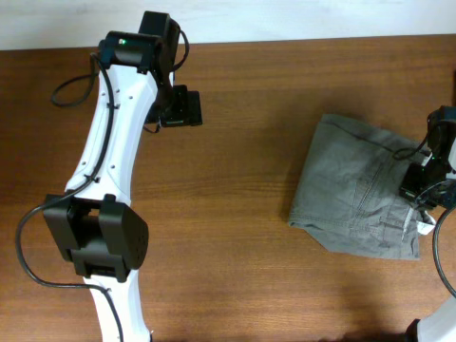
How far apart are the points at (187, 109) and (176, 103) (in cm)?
2.3
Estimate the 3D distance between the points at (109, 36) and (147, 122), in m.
0.19
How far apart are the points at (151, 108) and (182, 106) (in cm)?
6.7
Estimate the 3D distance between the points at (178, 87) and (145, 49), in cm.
19.1
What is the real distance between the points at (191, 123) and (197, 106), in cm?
3.2
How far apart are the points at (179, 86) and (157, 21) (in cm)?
13.3
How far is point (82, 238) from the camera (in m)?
0.53
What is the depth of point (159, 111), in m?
0.70
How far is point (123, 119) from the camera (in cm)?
52.5
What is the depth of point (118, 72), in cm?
54.6
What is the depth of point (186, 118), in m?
0.73
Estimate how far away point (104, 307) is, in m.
0.59
